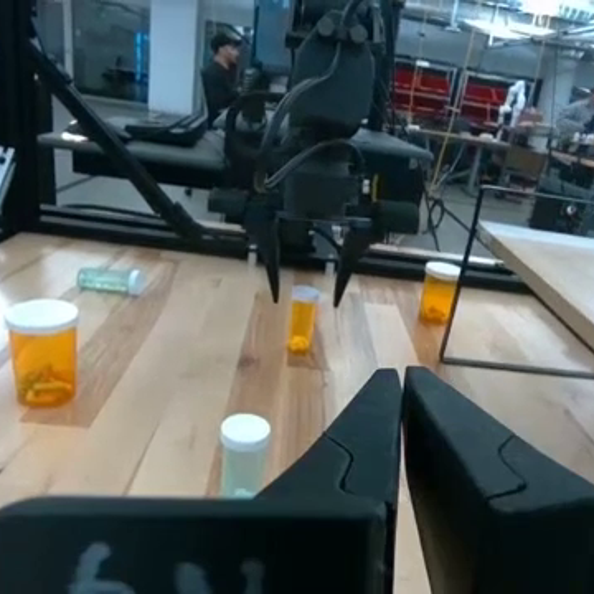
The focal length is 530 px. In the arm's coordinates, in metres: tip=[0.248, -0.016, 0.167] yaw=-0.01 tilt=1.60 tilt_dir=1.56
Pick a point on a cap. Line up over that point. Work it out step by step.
Cap: pixel (304, 297)
Spot straight below the gripper: below the picture
Offset right in the picture ≈ -0.040 m
Offset up in the picture ≈ 0.388 m
Picture right, in the arm's axes = (cos(yaw), sin(yaw)) = (cos(-0.01), sin(-0.01)) = (1.000, -0.010)
Picture up, in the arm's axes = (-sin(yaw), cos(yaw)) = (0.010, 1.000)
Move = offset right × picture right + offset up × picture up = -0.040 × (1.000, -0.010) + 0.388 × (0.010, 1.000) = (-0.036, 0.388) m
Target = tip + move = (0.248, -0.016) + (-0.036, 0.388) = (0.212, 0.372) m
Length of the move = √((-0.036)² + 0.388²) = 0.390 m
Lined up to begin with (within 0.02 m)? 0.390 ≥ 0.02, so no
